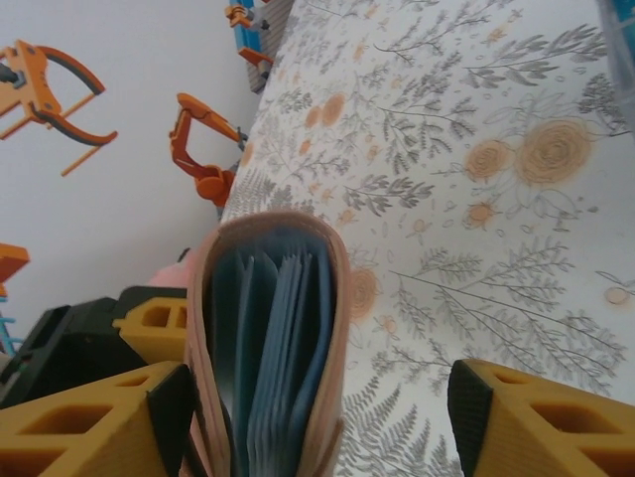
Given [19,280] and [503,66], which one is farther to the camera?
[19,280]

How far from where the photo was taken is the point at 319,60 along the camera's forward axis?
1.634 ft

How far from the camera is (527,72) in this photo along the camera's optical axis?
9.95 inches

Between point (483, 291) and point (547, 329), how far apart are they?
1.65 inches

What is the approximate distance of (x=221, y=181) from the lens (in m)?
0.707

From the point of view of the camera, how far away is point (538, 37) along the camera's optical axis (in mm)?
253

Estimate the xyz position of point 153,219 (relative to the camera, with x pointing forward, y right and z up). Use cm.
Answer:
(65.5, -27.8, 3.1)

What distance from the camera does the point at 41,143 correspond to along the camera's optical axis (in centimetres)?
55.7

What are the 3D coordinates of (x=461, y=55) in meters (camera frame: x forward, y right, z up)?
(0.303, 0.112, 0.142)

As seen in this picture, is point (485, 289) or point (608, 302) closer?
point (608, 302)

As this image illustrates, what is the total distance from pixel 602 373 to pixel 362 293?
0.568 ft

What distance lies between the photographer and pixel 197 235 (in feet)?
2.297

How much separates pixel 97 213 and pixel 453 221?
55.6 centimetres

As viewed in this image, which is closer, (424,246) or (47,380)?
(47,380)

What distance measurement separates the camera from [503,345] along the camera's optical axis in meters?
0.219

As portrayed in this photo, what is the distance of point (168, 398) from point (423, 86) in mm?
319

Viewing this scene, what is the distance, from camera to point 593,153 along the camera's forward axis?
207 millimetres

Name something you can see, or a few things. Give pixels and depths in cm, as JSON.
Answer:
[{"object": "card holder", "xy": [328, 328], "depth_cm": 9.4}]
